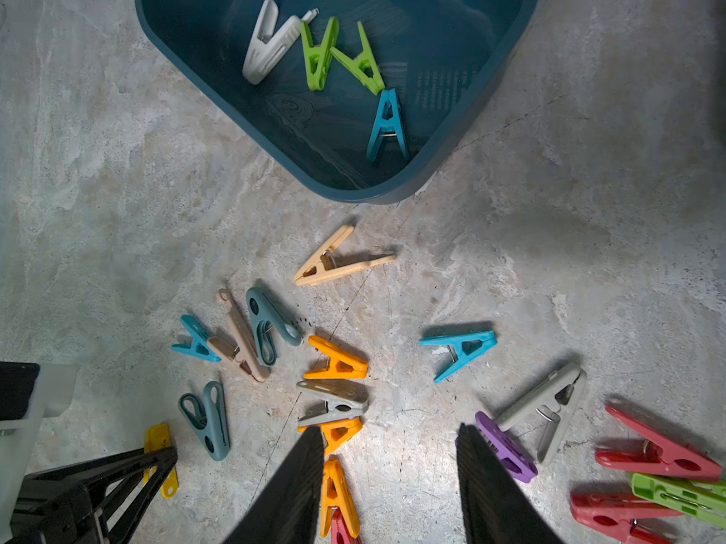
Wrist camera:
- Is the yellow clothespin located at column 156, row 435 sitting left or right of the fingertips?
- Left.
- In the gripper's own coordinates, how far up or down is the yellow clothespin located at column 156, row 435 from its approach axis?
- Down: 151 mm.
